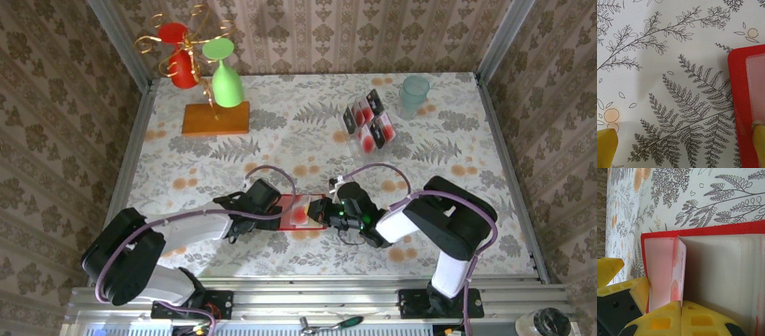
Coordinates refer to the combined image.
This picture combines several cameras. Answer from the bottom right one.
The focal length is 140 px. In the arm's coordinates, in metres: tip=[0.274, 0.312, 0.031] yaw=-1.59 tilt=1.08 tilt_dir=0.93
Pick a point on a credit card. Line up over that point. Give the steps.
Credit card: pixel (678, 266)
Where the gripper would land: (702, 304)
Offset right in the picture ≈ -0.009 m
Offset up in the picture ≈ 0.028 m
Picture right, in the arm's axes = (cos(yaw), sin(yaw)) = (cos(-1.59), sin(-1.59)) = (-0.019, -1.000)
Picture up, in the arm's axes = (-sin(yaw), cos(yaw)) = (1.000, -0.019)
Move = offset right × picture right + offset up × picture up = -0.009 × (-0.019, -1.000) + 0.028 × (1.000, -0.019) = (0.028, 0.008) m
Goal = tip + move = (0.274, 0.312) + (0.028, 0.008) = (0.302, 0.320) m
Length of the move = √(0.028² + 0.008²) = 0.029 m
Already lined up (within 0.02 m)? 0.029 ≥ 0.02, so no
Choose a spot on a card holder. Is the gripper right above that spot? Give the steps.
Card holder: pixel (721, 276)
Where the gripper would land: (702, 304)
Offset right in the picture ≈ 0.028 m
Offset up in the picture ≈ 0.022 m
Picture right, in the arm's axes = (cos(yaw), sin(yaw)) = (cos(-1.59), sin(-1.59)) = (-0.019, -1.000)
Picture up, in the arm's axes = (-sin(yaw), cos(yaw)) = (1.000, -0.019)
Move = offset right × picture right + offset up × picture up = 0.028 × (-0.019, -1.000) + 0.022 × (1.000, -0.019) = (0.021, -0.028) m
Goal = tip + move = (0.274, 0.312) + (0.021, -0.028) = (0.295, 0.284) m
Length of the move = √(0.021² + (-0.028)²) = 0.035 m
Lined up (within 0.02 m)? 0.035 ≥ 0.02, so no
